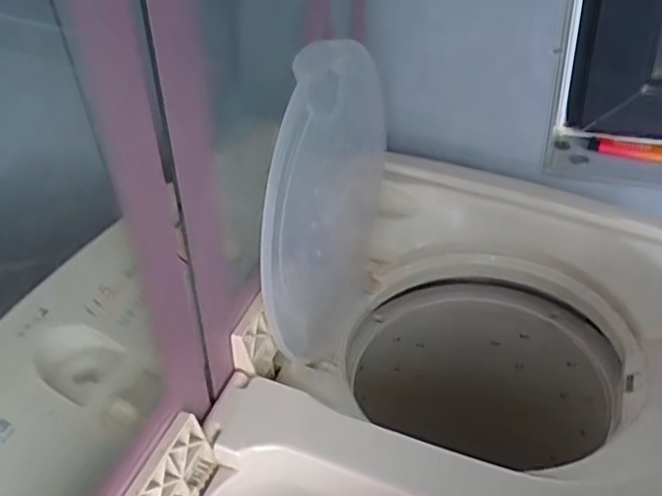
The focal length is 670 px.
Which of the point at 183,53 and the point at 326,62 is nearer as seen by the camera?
the point at 326,62

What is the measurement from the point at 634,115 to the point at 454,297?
28.1cm

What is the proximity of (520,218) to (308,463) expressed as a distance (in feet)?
1.163

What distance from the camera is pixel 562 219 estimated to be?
66.9 centimetres

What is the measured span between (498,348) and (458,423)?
98 millimetres

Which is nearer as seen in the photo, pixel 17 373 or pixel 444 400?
pixel 17 373

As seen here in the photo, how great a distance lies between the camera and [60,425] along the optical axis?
421 mm

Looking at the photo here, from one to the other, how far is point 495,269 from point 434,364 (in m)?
0.148

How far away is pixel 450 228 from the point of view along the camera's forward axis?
692mm

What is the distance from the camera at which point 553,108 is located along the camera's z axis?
77.4 cm

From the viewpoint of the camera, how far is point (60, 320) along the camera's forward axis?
46.3 centimetres

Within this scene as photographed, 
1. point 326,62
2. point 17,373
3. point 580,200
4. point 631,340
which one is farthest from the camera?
point 580,200

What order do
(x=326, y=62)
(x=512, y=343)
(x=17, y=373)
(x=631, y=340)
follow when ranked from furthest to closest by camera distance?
1. (x=512, y=343)
2. (x=631, y=340)
3. (x=326, y=62)
4. (x=17, y=373)

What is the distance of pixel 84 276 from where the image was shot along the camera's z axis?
0.471m

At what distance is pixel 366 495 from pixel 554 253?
1.114 feet

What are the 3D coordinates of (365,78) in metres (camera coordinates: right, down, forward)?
(0.030, -0.146, 0.577)

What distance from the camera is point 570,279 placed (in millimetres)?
664

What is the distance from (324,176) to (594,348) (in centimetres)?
34.6

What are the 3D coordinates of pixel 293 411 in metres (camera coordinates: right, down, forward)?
(-0.027, 0.116, 0.476)

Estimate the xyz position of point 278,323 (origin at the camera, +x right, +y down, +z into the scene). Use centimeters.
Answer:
(-3.7, 5.4, 47.8)

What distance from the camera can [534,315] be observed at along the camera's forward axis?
0.739 meters

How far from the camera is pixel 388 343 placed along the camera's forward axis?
2.513 feet
